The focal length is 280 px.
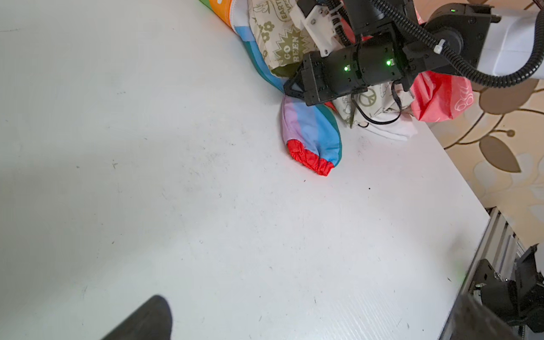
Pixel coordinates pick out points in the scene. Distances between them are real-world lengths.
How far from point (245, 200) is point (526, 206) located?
0.71m

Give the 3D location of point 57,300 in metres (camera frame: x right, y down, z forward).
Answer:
(-0.160, 0.092, 0.251)

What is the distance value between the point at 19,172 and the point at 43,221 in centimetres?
4.6

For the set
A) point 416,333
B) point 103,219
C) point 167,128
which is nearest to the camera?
point 103,219

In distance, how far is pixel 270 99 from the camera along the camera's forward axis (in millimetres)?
449

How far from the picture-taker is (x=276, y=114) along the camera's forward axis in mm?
441

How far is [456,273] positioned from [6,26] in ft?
2.25

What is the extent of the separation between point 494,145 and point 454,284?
0.37 metres

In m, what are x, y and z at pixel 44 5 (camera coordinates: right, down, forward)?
(-0.252, -0.174, 0.348)

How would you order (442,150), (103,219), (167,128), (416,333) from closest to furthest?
(103,219) → (167,128) → (416,333) → (442,150)

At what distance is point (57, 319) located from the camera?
0.25 meters

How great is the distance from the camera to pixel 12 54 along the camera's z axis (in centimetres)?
31.2

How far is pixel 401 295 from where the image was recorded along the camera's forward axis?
400mm

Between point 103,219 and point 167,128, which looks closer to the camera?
point 103,219

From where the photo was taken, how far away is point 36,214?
0.878 feet

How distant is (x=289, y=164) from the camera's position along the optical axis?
41.0 cm

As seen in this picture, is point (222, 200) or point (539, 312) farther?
point (539, 312)

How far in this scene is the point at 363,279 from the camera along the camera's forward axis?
1.253 feet

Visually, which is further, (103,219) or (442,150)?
(442,150)

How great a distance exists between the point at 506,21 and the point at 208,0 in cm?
40.9

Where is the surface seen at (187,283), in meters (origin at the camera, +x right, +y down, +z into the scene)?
(-0.077, 0.100, 0.292)

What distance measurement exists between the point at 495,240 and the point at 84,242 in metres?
0.73

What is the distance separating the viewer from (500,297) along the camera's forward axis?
0.42 metres
